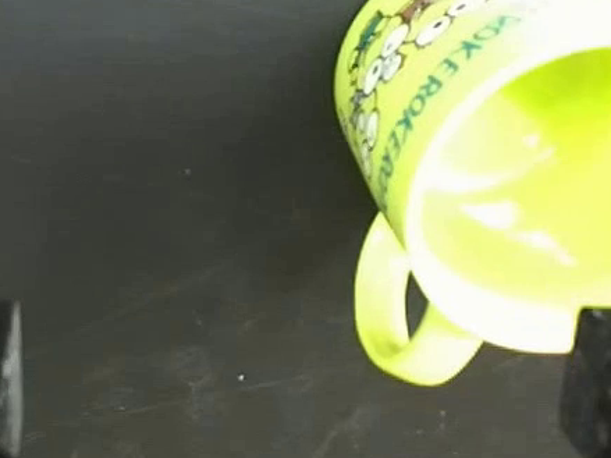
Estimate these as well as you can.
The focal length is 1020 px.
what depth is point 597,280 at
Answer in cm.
27.7 cm
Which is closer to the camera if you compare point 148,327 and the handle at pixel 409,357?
The handle at pixel 409,357
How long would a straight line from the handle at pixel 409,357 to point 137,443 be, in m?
0.148 m
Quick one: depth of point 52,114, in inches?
13.0 in
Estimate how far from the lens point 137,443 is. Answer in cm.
40.0 cm
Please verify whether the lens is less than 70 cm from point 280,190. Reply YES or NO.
YES
